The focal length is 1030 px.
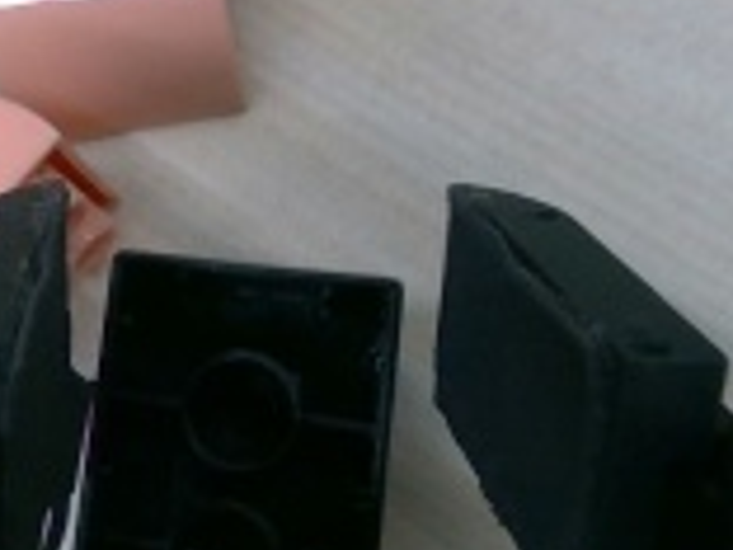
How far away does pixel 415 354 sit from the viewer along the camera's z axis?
13.5cm

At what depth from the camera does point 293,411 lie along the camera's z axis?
9.5 cm

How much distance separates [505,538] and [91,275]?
62 mm

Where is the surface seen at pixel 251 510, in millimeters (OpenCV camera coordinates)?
(-11, 21, 93)

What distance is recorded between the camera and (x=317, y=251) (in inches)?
5.36

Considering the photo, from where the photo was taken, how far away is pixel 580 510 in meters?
0.078

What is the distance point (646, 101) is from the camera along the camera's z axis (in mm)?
140

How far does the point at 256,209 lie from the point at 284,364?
46mm

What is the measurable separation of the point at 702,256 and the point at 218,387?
71 millimetres

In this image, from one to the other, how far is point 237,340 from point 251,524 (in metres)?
0.016

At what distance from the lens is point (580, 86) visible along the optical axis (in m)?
0.140

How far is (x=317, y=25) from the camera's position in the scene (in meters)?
0.141

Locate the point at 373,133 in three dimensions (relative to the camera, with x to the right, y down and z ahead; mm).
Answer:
(1, -19, 139)

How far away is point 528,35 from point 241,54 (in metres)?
0.038

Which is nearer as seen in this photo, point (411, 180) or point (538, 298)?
point (538, 298)

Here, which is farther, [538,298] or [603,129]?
[603,129]

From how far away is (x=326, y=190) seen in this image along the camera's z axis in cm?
13.7

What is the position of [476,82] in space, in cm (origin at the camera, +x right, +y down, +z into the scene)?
(1.4, -2.6, 14.0)

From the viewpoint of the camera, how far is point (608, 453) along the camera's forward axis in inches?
2.99

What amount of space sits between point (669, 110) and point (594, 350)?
2.87 inches
